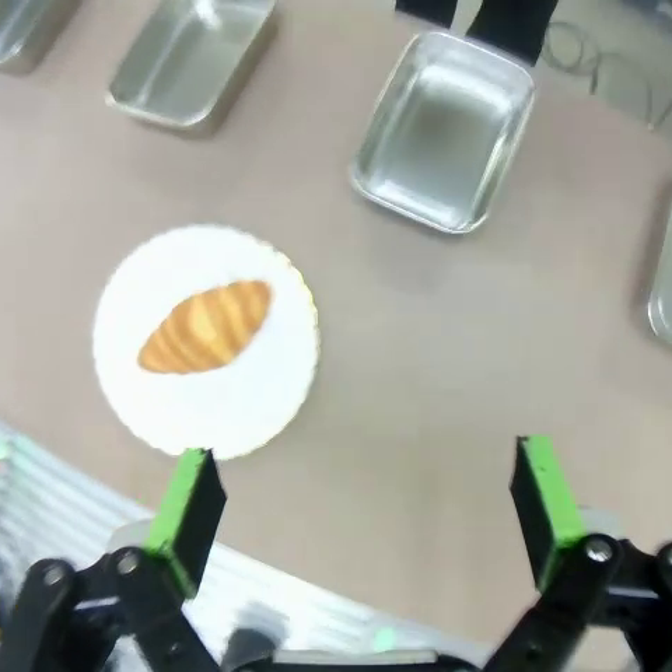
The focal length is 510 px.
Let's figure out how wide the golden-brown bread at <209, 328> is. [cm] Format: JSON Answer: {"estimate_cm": 6.7}
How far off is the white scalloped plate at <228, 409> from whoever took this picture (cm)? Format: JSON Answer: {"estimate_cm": 46.2}
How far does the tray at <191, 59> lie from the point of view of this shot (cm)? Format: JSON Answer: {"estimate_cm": 46.4}
